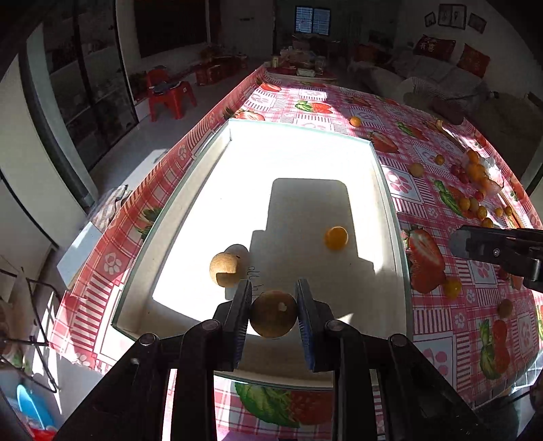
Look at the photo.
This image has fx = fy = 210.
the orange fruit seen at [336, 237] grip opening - 0.8 inches
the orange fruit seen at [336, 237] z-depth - 6.9 inches
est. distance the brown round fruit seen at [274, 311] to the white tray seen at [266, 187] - 6.1 inches
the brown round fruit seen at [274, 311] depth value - 4.0 inches
